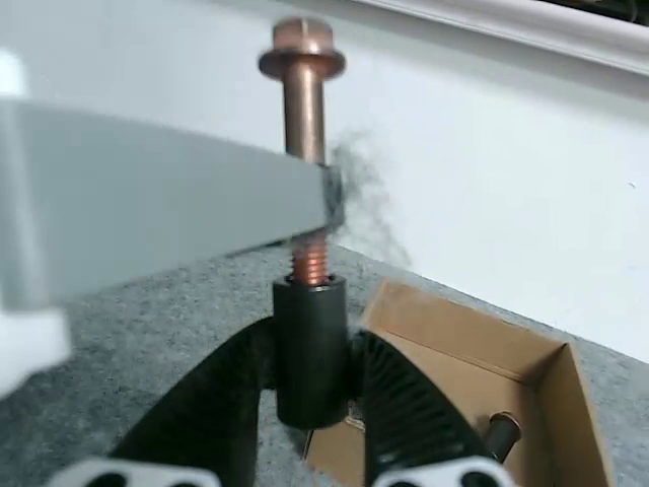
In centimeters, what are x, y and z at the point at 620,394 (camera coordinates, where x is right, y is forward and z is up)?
(26.0, 42.3, -13.9)

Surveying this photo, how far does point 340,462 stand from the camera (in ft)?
0.835

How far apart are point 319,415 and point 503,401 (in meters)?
0.299

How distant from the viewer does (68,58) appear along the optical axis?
0.584 metres

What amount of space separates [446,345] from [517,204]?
18.1cm

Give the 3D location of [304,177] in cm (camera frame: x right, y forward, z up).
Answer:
(-0.8, 10.2, 1.5)

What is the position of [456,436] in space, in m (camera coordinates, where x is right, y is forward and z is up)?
(0.021, 0.083, -0.035)

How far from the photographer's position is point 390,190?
516 millimetres

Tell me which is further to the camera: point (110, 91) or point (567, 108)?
point (110, 91)

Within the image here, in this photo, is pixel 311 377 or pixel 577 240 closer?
pixel 311 377

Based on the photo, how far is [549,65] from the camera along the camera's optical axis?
42.4 centimetres

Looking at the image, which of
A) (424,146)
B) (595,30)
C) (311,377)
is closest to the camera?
(311,377)

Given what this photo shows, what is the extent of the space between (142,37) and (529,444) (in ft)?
1.880

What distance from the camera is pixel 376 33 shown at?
1.526 ft

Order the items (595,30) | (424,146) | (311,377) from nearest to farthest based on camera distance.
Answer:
1. (311,377)
2. (595,30)
3. (424,146)

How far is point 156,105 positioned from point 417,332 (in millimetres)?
417

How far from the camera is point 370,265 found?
0.535 metres

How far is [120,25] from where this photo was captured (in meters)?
0.542

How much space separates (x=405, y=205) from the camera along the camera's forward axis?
0.517 m

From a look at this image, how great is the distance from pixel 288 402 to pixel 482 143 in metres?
0.415

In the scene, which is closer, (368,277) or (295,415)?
(295,415)

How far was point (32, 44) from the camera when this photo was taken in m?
0.592

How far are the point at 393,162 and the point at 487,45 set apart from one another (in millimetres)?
145
